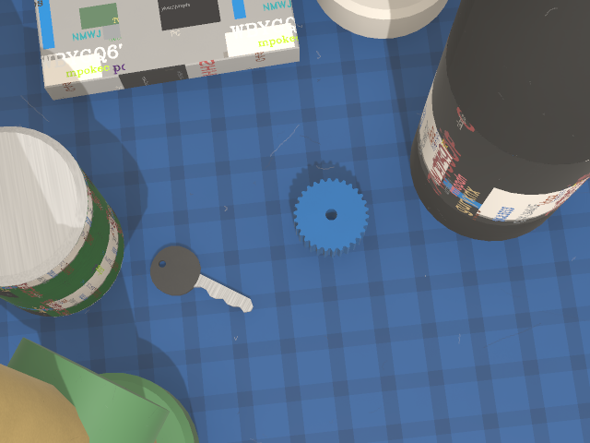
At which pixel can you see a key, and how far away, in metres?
(190,277), 0.582 metres

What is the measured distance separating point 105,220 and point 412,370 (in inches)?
7.09

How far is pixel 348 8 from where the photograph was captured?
58.5 cm

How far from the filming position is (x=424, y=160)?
1.783 ft

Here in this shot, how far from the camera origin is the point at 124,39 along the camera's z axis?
0.59 meters

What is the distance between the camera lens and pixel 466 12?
39.2 cm

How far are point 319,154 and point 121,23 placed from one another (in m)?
0.13

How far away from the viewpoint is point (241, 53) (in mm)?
590

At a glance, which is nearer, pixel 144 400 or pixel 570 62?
pixel 570 62

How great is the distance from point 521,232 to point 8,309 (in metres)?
0.28

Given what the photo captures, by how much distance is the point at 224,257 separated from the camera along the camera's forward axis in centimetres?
58.7

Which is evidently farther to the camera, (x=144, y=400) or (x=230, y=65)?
(x=230, y=65)

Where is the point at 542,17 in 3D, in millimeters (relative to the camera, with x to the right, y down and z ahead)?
(80, -66, 348)

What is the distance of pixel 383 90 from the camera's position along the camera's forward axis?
1.993 ft

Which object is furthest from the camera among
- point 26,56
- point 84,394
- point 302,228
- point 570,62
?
point 26,56

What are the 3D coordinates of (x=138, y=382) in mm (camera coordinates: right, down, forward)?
(-78, 80, 539)

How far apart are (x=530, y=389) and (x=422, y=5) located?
8.38 inches

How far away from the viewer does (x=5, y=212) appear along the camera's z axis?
48.1 cm
